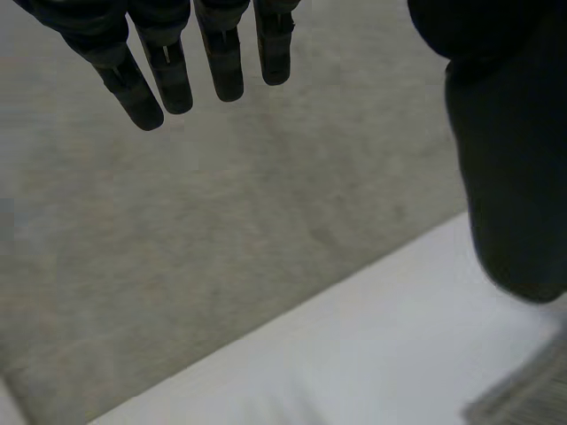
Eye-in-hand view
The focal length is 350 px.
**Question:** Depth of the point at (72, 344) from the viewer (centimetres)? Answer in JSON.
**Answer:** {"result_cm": 59.0}

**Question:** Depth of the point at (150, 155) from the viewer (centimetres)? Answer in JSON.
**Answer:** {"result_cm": 62.5}

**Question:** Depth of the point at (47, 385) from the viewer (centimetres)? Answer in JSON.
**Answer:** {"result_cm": 58.0}

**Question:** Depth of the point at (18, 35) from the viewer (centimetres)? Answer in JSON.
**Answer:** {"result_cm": 56.7}

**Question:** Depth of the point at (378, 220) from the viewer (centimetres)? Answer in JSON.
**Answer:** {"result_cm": 75.6}

